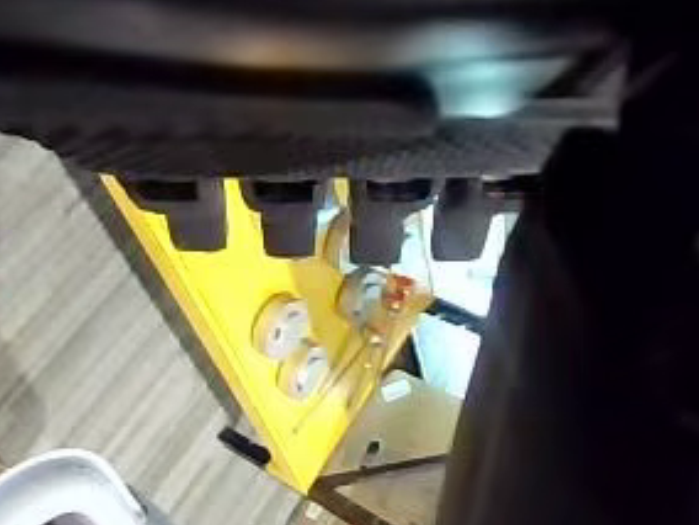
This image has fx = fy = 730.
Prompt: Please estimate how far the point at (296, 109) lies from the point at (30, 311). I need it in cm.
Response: 103.2 cm

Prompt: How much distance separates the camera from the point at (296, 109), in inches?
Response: 2.4 in

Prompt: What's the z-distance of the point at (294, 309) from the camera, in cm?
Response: 106.9 cm

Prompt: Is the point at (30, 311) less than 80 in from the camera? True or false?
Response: True

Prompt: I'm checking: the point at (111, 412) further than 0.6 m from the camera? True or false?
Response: True

